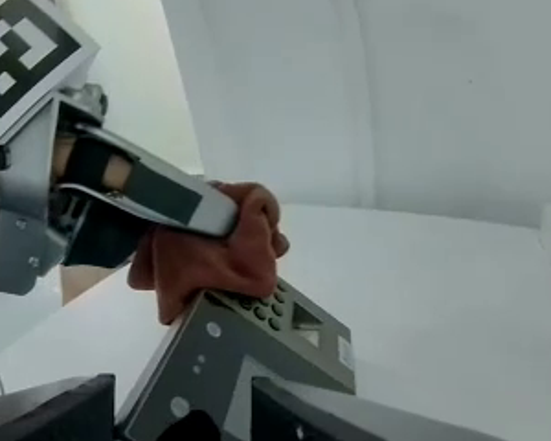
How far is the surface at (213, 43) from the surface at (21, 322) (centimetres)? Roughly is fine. approx. 196 cm
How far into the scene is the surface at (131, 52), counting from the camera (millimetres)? approx. 951 mm
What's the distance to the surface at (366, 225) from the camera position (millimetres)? approx. 486 mm
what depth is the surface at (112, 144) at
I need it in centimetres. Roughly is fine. approx. 11 cm
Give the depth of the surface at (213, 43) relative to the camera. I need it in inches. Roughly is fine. approx. 21 in
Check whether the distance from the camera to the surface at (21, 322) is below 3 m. yes
